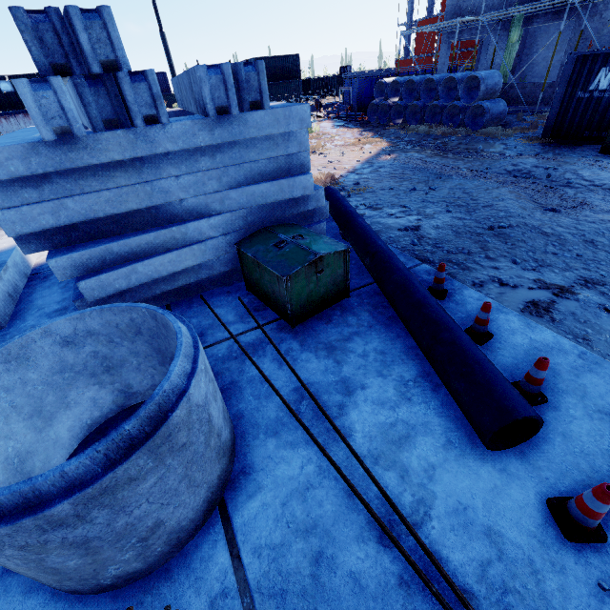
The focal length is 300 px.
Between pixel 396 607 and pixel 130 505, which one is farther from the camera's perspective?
pixel 396 607

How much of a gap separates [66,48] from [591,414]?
6.07 m

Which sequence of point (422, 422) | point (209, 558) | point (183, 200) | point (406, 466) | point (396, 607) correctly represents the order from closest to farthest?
point (396, 607)
point (209, 558)
point (406, 466)
point (422, 422)
point (183, 200)

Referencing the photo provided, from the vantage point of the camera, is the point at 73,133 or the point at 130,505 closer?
the point at 130,505

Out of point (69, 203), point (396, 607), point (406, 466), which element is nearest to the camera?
point (396, 607)

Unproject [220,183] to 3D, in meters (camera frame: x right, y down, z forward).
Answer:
(-1.19, -1.72, 4.30)

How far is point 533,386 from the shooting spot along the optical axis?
2840 mm

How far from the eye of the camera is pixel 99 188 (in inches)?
146

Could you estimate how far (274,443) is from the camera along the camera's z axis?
2.82m

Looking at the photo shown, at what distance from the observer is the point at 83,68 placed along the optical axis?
3121mm

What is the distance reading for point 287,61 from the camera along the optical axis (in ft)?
126

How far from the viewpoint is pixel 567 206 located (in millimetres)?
6473

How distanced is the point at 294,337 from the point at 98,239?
292 centimetres

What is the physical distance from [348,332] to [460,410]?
158 centimetres

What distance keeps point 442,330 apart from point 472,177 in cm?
720

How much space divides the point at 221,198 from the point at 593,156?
11.4m

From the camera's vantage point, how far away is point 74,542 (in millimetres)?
1636

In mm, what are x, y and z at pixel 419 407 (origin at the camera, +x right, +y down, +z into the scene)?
(1126, 1005, 2990)

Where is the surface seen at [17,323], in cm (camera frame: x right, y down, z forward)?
(-449, 29, 476)

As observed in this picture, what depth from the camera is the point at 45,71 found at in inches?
117

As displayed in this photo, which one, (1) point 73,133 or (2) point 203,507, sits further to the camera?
(1) point 73,133

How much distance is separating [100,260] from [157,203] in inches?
41.2

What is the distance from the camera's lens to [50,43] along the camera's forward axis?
9.61 feet
